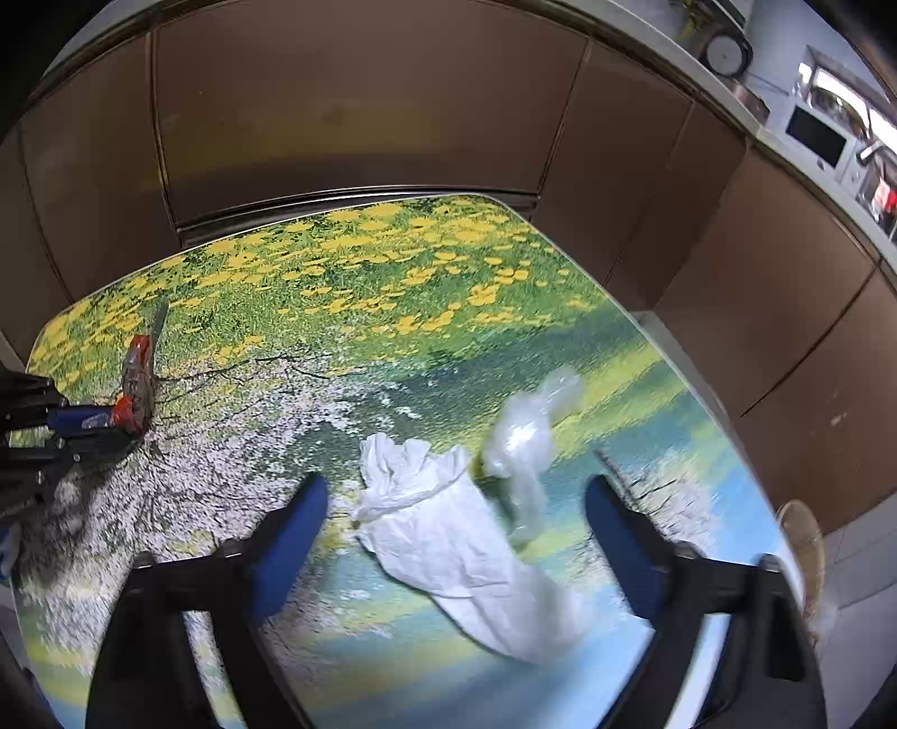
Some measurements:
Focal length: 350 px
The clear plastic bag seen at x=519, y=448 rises 1.3 inches from the table.
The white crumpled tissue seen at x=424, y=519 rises 0.7 inches from the table.
